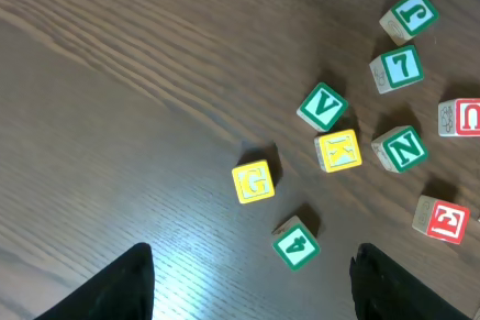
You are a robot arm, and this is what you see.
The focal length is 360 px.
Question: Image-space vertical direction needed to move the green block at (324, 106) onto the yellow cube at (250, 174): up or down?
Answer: down

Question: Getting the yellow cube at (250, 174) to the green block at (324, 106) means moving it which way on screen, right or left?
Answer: right

